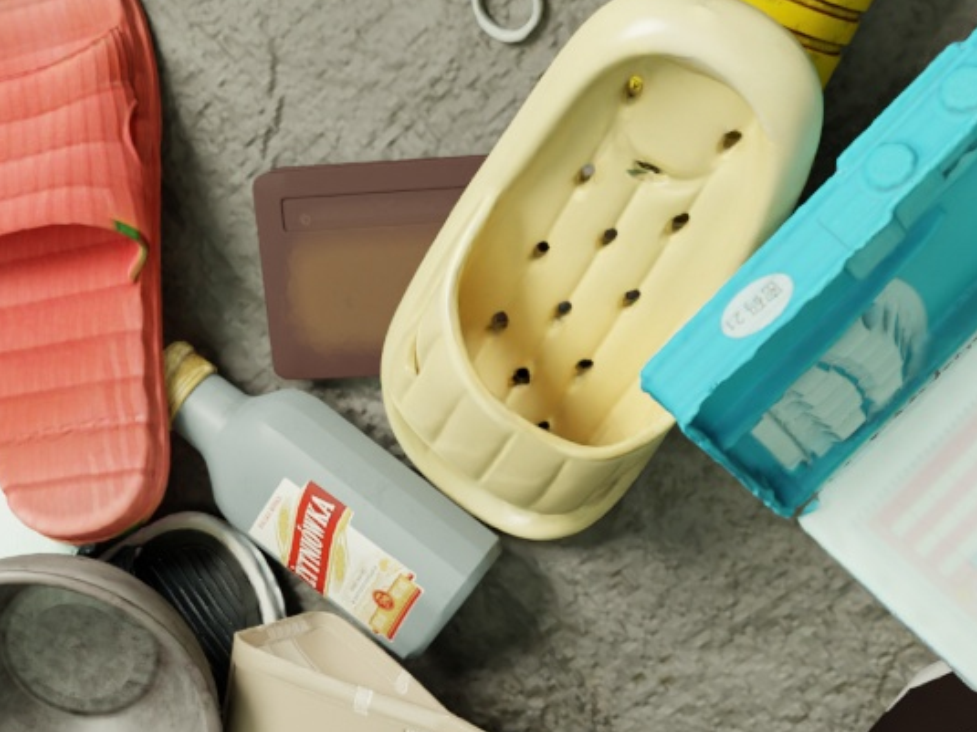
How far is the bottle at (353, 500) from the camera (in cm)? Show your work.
Endpoints: (164, 353), (472, 591)
Actual size ~ 16.2 cm
Apparent size = sqrt((472 - 164)**2 + (591 - 353)**2) = 389 px
Focal length ~ 1680 px
Depth = focal length * actual size / apparent size = 1680 * 16.2 / 389 = 70.0 cm
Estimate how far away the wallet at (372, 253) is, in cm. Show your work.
Endpoints: (253, 182), (469, 181)
Actual size ~ 8.7 cm
Apparent size = sqrt((469 - 253)**2 + (182 - 181)**2) = 216 px
Depth = focal length * actual size / apparent size = 1680 * 8.7 / 216 = 67.7 cm
